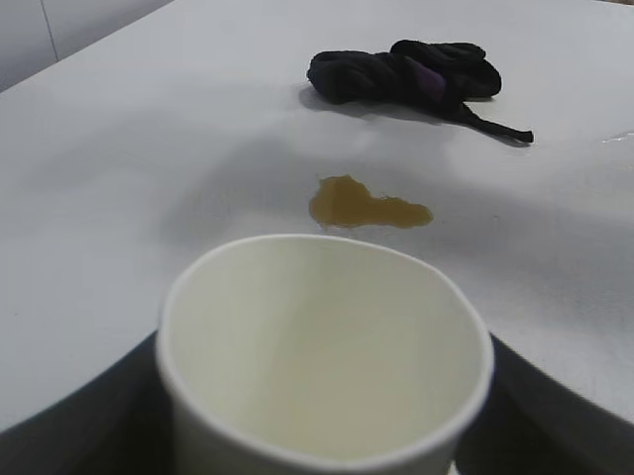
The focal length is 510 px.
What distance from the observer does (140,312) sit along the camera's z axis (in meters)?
0.215

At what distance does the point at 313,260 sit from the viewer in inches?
5.14

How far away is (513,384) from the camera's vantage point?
8.5cm

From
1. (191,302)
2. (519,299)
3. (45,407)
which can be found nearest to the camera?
(191,302)

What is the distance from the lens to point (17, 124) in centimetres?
32.5

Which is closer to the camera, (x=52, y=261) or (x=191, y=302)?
(x=191, y=302)

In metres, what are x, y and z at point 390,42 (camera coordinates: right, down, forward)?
(0.060, -0.161, 0.455)

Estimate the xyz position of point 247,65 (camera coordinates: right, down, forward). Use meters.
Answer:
(-0.060, -0.126, 0.408)

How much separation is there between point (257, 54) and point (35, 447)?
39.5 cm

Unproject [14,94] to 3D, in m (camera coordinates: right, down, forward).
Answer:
(-0.211, -0.089, 0.353)

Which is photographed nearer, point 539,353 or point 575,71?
point 539,353

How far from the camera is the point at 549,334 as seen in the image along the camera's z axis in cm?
21.6

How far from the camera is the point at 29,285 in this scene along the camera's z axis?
0.224 meters

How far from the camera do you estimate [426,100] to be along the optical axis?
343 mm

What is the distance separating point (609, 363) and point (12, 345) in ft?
0.771

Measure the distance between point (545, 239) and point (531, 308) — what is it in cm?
5.2

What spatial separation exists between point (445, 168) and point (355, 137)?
0.205 feet

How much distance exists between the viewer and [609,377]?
201 millimetres

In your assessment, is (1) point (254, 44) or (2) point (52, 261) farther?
(1) point (254, 44)

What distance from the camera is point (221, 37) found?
0.446 m

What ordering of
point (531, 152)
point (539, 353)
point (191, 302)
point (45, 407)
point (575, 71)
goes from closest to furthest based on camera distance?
point (191, 302), point (45, 407), point (539, 353), point (531, 152), point (575, 71)

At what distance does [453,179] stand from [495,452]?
0.231 m

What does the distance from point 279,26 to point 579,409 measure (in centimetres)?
45.6
